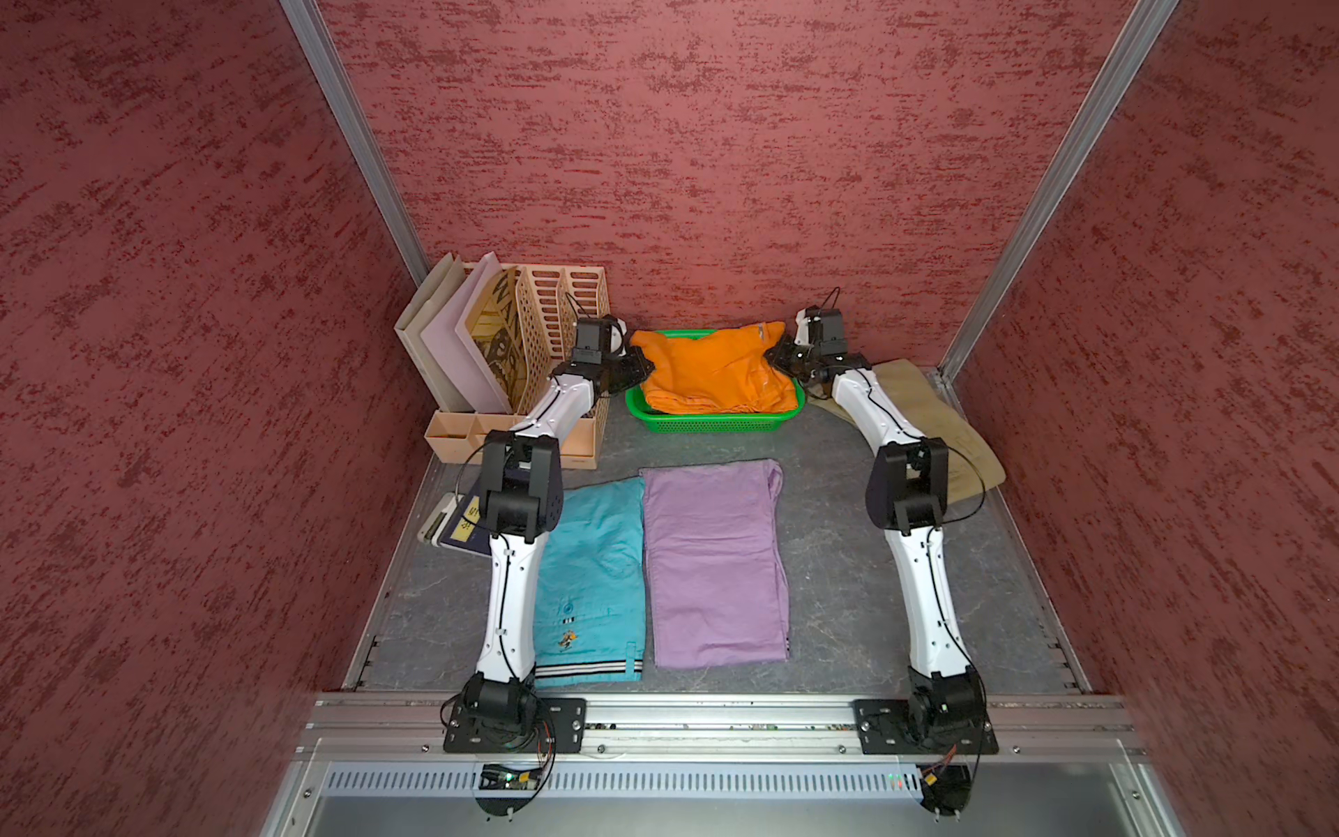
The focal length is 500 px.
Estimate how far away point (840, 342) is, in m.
0.89
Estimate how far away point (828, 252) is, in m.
1.02
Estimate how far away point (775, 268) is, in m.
1.05
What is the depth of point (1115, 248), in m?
0.80
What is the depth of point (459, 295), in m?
0.94
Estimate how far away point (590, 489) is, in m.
1.00
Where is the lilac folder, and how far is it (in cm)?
(475, 388), 97.5 cm
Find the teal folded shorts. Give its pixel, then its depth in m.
(590, 622), 0.823 m
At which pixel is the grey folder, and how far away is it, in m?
(409, 329), 0.865 m
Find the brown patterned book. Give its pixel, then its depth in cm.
(493, 328), 99.8 cm
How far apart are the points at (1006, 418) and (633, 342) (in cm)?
80.9
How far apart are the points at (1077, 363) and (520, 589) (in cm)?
96.8
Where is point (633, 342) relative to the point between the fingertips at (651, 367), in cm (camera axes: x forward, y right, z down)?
4.2, -4.1, -6.1
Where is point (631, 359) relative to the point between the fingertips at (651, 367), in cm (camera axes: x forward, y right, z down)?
-10.1, -3.0, -0.7
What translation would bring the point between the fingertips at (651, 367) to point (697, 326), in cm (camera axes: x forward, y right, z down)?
11.0, 10.0, -10.6
